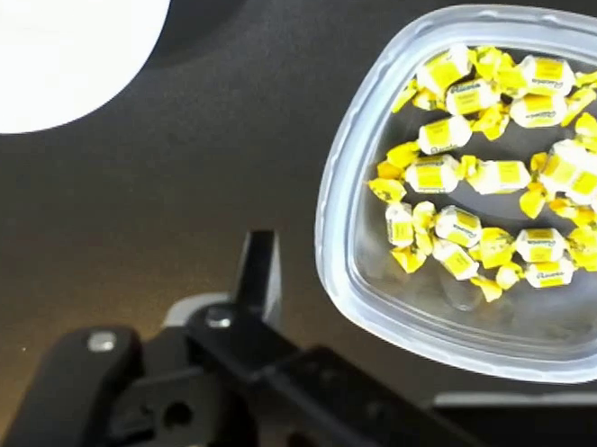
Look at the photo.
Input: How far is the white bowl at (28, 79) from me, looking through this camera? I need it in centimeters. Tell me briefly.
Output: Relative to the camera, the white bowl at (28, 79) sits at a depth of 29.0 cm.
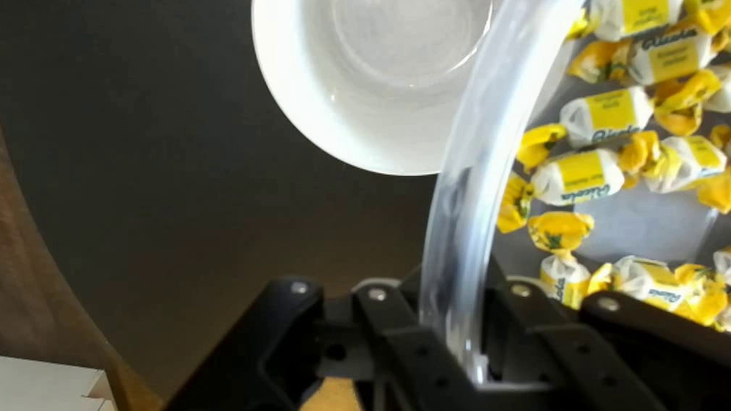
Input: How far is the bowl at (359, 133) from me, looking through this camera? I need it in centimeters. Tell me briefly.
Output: Relative to the camera, the bowl at (359, 133) sits at a depth of 33.0 cm.
